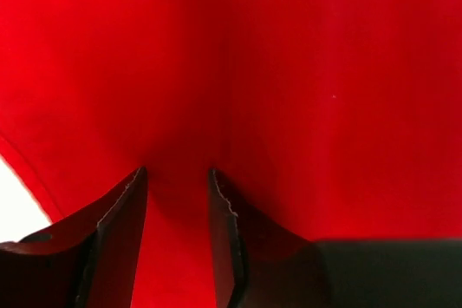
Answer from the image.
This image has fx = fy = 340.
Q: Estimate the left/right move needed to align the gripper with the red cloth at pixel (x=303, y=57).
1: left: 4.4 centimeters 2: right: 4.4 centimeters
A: 2
